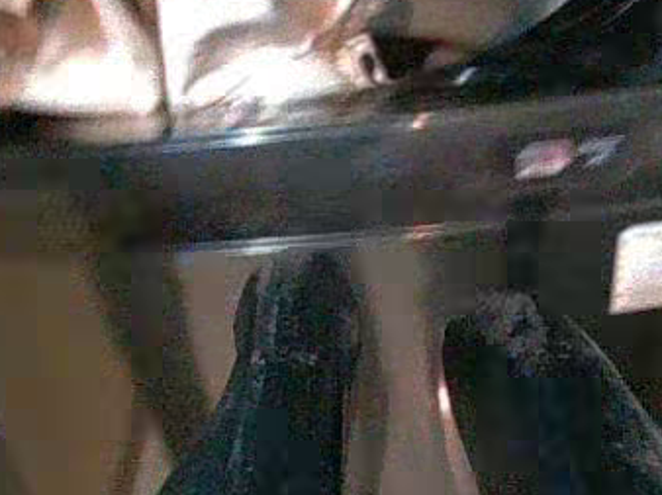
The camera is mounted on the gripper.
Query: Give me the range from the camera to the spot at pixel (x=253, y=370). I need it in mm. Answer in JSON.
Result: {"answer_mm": 74}
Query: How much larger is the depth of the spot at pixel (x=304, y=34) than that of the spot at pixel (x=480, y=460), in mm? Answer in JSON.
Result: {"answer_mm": 260}
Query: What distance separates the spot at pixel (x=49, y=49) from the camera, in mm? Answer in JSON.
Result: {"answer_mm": 353}
